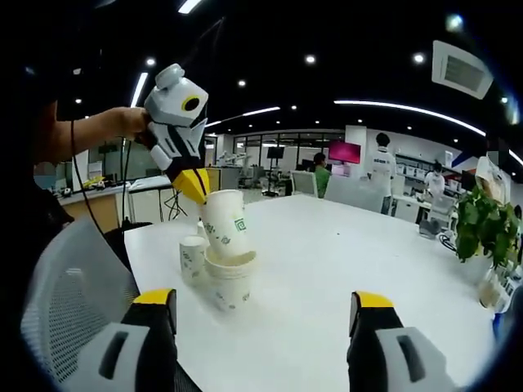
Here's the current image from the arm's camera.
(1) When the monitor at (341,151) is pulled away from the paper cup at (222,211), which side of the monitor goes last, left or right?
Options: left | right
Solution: left
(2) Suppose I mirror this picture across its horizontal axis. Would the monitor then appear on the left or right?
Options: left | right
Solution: right
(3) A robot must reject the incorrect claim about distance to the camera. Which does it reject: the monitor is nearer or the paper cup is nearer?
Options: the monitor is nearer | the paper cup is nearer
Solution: the monitor is nearer
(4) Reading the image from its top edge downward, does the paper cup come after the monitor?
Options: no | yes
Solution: yes
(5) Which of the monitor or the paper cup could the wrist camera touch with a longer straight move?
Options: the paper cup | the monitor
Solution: the monitor
